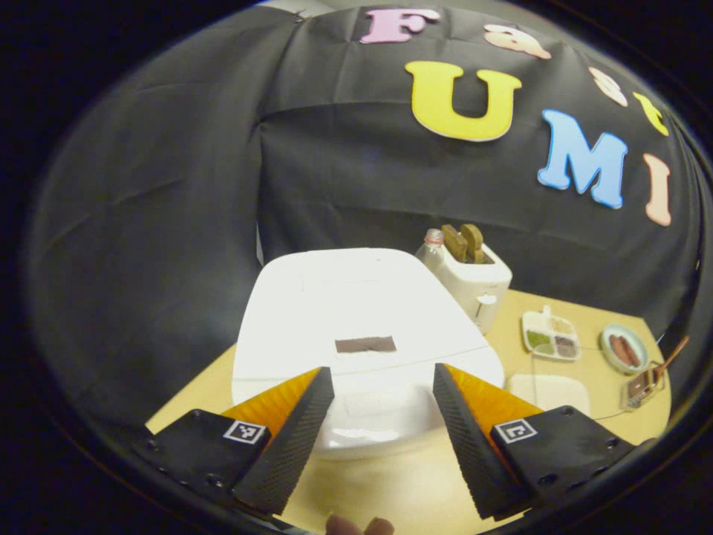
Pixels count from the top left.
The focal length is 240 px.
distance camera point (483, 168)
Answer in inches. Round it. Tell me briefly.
Point (483, 168) sits about 21 in away.
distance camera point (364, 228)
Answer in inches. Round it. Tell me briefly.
Point (364, 228) sits about 29 in away.
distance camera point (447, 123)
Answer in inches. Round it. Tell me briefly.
Point (447, 123) sits about 20 in away.
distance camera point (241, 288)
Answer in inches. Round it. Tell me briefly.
Point (241, 288) sits about 33 in away.
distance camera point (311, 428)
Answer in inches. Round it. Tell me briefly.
Point (311, 428) sits about 4 in away.
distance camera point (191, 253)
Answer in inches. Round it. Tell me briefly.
Point (191, 253) sits about 24 in away.
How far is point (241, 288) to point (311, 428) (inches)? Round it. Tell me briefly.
Around 34 in.
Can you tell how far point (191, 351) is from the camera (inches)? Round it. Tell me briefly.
Somewhere near 25 in.
